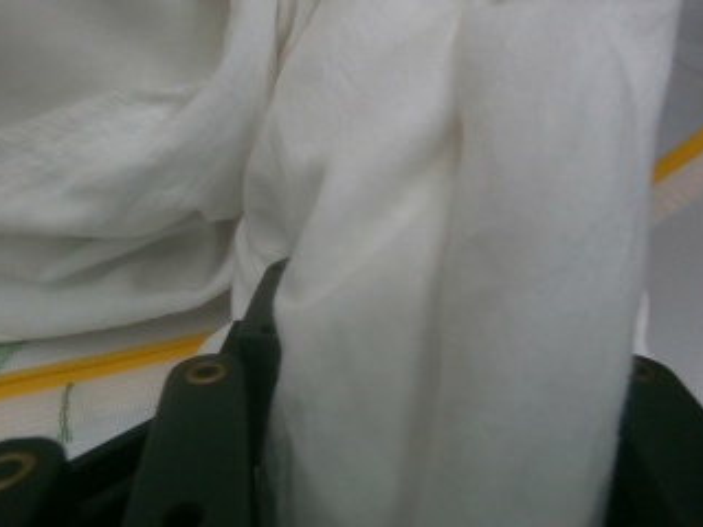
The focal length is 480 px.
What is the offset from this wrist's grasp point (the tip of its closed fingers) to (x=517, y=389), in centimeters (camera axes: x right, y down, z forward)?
(1.3, 0.9, -5.3)

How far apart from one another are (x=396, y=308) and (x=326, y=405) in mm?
18

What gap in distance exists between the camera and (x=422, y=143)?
0.073 metres

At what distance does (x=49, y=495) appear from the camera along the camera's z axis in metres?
0.054

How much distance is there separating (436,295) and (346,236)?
16 mm

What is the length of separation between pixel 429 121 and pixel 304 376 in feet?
0.143

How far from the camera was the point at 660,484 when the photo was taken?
0.054 m

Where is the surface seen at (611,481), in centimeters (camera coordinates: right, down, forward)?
(3.5, 2.9, 6.3)

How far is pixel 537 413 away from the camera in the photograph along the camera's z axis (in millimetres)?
61

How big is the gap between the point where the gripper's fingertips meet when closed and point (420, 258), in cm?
4.5

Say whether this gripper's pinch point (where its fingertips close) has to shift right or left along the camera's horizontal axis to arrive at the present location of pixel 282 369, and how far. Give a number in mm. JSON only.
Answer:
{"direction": "left", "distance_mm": 19}

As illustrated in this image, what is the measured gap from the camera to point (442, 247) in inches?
2.74

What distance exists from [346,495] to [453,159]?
52mm

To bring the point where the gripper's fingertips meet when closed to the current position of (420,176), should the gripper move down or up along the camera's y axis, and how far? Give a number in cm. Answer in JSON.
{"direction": "up", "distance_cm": 2.1}

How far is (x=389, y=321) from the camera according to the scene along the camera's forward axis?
0.228ft

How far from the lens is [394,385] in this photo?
2.72 inches

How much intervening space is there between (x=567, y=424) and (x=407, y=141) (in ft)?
0.149

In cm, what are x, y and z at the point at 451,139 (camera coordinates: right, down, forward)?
(1.5, -1.9, 7.3)

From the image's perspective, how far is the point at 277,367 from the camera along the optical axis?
7.6 cm

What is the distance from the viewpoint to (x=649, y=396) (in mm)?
69

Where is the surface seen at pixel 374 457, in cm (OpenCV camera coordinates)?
(0.3, 2.8, 6.9)
